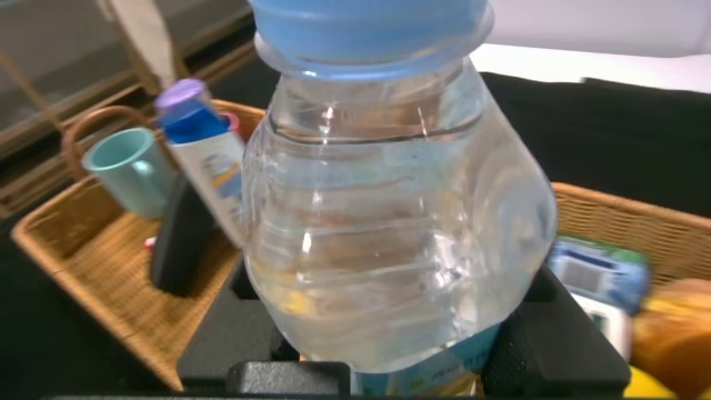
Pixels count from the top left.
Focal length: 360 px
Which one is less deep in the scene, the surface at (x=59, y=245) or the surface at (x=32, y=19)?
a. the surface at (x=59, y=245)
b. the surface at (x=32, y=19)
a
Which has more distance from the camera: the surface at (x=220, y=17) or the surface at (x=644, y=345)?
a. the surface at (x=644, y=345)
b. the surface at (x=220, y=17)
b
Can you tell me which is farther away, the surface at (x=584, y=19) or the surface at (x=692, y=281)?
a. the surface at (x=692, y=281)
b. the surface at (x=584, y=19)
b
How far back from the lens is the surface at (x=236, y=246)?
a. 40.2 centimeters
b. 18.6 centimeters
a
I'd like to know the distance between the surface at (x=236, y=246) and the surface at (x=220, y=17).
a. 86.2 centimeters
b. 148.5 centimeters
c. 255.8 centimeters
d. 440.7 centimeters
c
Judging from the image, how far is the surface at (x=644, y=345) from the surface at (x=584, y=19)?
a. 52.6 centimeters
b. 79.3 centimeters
a
